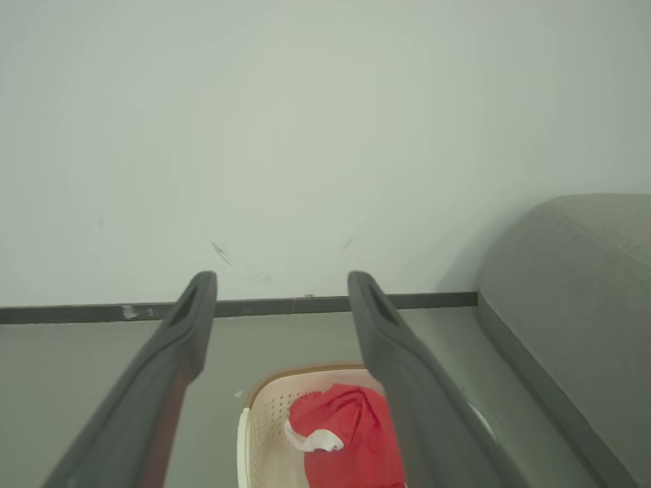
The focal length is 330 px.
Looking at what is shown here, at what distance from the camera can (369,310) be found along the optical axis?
93mm

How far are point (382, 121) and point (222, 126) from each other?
0.843 feet

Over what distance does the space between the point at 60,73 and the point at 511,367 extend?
952 mm

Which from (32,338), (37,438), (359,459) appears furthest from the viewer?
(32,338)

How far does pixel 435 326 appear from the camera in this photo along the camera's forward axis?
2.606ft

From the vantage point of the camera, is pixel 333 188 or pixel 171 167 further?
pixel 333 188

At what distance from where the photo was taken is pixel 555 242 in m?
0.581

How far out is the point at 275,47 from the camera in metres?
0.452

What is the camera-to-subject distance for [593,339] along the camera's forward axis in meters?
0.508

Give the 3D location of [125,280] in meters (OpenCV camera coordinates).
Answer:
(-0.398, 0.075, 0.628)

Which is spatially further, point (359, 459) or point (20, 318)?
point (20, 318)

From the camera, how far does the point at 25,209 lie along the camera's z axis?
504 mm

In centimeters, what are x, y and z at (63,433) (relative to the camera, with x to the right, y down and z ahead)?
(-40.5, 29.7, 47.0)

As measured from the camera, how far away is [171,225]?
0.580 meters

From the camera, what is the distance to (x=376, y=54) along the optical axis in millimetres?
486

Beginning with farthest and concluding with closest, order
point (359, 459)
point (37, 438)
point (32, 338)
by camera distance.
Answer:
1. point (32, 338)
2. point (37, 438)
3. point (359, 459)

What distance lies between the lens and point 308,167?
0.569 metres

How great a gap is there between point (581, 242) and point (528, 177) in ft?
0.583

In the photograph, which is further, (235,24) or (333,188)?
(333,188)

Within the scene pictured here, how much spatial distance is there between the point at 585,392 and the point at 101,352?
0.812 metres

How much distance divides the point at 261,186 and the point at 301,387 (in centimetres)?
32.8

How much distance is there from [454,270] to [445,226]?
13.5 cm

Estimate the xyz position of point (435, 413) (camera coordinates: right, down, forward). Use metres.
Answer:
(0.021, 0.032, 0.066)
